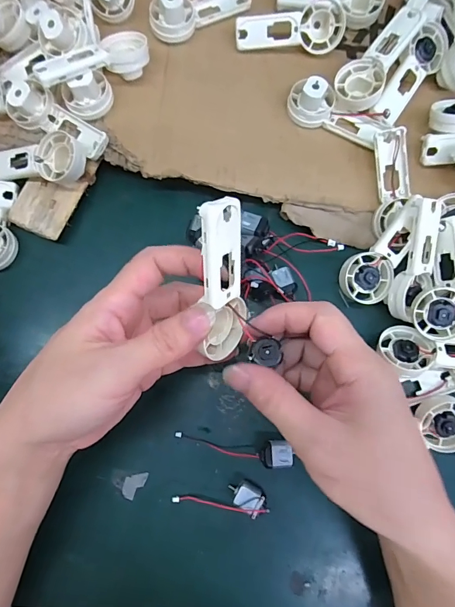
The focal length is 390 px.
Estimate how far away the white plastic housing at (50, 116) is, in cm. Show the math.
Opposite edges: (5, 95), (108, 142)
Actual size ≈ 9.4 cm
Apparent size = √((108 - 5)² + (142 - 95)²) = 113 px
Depth = focal length × actual size / apparent size = 390 × 9.4 / 113 = 32.4 cm
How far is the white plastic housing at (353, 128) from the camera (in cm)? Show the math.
Opposite edges: (290, 89), (373, 142)
Actual size ≈ 8.3 cm
Apparent size = √((373 - 290)² + (142 - 89)²) = 98 px
Depth = focal length × actual size / apparent size = 390 × 8.3 / 98 = 33.0 cm
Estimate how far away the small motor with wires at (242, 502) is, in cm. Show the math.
Opposite edges: (176, 495), (267, 513)
Actual size ≈ 7.0 cm
Apparent size = √((267 - 176)² + (513 - 495)²) = 93 px
Depth = focal length × actual size / apparent size = 390 × 7.0 / 93 = 29.4 cm
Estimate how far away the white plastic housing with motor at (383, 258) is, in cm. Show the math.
Opposite edges: (415, 195), (360, 304)
Actual size ≈ 9.5 cm
Apparent size = √((415 - 360)² + (304 - 195)²) = 122 px
Depth = focal length × actual size / apparent size = 390 × 9.5 / 122 = 30.4 cm
